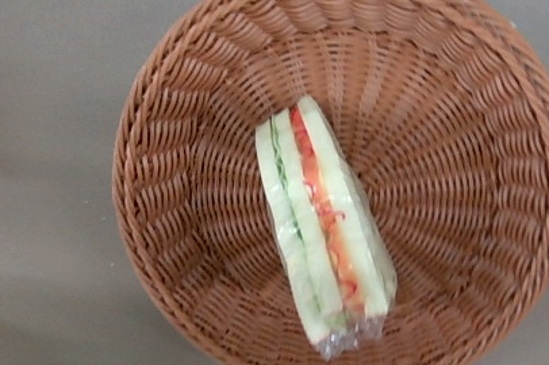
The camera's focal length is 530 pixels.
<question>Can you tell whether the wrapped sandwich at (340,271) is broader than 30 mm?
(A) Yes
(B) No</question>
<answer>(A) Yes</answer>
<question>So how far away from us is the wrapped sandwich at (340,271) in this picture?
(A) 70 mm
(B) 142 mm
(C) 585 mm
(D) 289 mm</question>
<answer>(D) 289 mm</answer>
